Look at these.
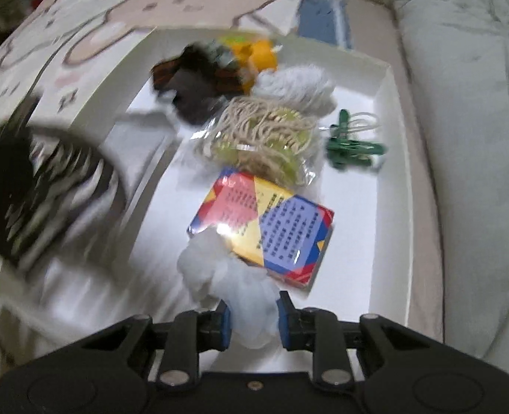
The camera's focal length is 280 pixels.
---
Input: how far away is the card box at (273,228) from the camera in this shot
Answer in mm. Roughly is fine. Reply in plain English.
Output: The range from the camera to the card box at (273,228) is 182 mm.
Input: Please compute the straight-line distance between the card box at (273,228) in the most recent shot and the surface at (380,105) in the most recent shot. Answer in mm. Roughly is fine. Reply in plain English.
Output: Between the card box at (273,228) in the most recent shot and the surface at (380,105) in the most recent shot, the distance is 195 mm.
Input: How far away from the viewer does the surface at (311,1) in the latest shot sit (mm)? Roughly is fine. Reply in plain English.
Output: Measured from the camera, the surface at (311,1) in the latest shot is 381 mm away.
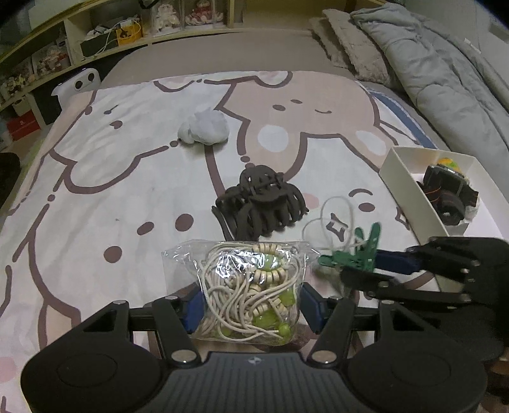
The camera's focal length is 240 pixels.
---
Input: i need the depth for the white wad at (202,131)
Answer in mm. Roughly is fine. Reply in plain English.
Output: The white wad at (202,131) appears at a camera distance of 270 mm.
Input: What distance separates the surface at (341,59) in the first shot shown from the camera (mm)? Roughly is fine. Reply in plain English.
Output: The camera depth at the surface at (341,59) in the first shot shown is 258 mm.
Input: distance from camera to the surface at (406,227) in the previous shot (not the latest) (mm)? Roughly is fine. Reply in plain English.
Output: The photo places the surface at (406,227) in the previous shot (not the latest) at a depth of 168 mm.
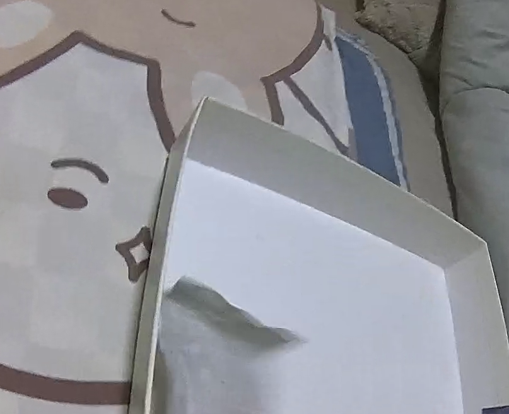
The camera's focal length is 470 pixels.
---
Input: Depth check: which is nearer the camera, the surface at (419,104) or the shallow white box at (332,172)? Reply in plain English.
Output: In the comparison between the surface at (419,104) and the shallow white box at (332,172), the closer to the camera is the shallow white box at (332,172).
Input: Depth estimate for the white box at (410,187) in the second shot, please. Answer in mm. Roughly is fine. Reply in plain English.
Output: In camera coordinates, the white box at (410,187) in the second shot has a depth of 245 mm.
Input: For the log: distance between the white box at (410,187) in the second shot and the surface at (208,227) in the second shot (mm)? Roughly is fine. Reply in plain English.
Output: Taking depth into account, the white box at (410,187) in the second shot and the surface at (208,227) in the second shot are 245 mm apart.
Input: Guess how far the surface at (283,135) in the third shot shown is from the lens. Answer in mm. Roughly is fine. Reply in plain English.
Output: The surface at (283,135) in the third shot shown lies at roughly 304 mm from the camera.
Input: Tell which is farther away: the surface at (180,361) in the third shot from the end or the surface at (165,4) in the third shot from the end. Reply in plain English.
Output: For the surface at (180,361) in the third shot from the end versus the surface at (165,4) in the third shot from the end, the deeper object is the surface at (165,4) in the third shot from the end.
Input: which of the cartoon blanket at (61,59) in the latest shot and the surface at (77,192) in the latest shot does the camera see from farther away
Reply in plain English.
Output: As for the cartoon blanket at (61,59) in the latest shot and the surface at (77,192) in the latest shot, the farther away is the cartoon blanket at (61,59) in the latest shot.
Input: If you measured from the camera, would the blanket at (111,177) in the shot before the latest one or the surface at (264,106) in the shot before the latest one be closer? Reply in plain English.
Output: Out of the blanket at (111,177) in the shot before the latest one and the surface at (264,106) in the shot before the latest one, closest to the camera is the blanket at (111,177) in the shot before the latest one.
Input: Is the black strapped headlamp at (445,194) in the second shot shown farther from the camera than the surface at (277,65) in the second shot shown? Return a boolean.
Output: False
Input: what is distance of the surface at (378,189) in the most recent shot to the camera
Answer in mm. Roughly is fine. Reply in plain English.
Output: The distance between the lens and the surface at (378,189) in the most recent shot is 340 mm.
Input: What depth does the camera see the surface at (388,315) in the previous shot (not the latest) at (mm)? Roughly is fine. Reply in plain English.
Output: Measured from the camera, the surface at (388,315) in the previous shot (not the latest) is 81 mm away.
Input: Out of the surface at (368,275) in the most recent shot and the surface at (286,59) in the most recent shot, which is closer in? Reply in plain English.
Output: Of the surface at (368,275) in the most recent shot and the surface at (286,59) in the most recent shot, nearest the camera position is the surface at (368,275) in the most recent shot.
